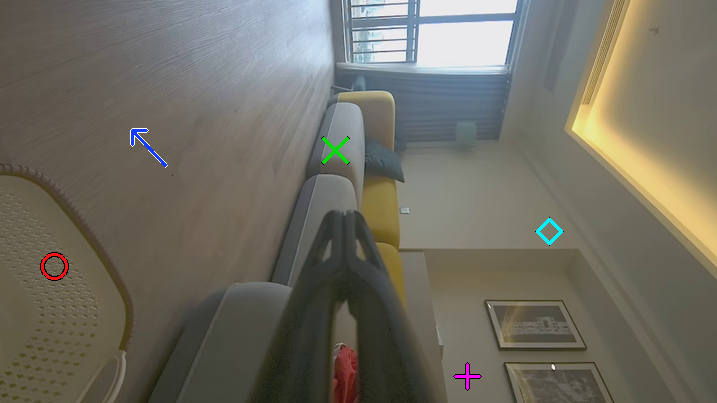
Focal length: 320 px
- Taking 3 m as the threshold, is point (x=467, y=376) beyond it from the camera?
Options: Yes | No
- No
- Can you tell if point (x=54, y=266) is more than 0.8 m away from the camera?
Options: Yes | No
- No
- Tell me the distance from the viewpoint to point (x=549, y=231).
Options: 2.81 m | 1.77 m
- 2.81 m
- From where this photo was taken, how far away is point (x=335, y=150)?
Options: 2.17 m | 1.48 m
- 2.17 m
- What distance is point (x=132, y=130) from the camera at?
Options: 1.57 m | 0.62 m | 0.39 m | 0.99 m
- 0.62 m
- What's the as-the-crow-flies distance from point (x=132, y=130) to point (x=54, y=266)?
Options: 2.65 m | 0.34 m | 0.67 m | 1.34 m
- 0.34 m
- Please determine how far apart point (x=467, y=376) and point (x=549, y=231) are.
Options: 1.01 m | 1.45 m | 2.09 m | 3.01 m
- 1.45 m
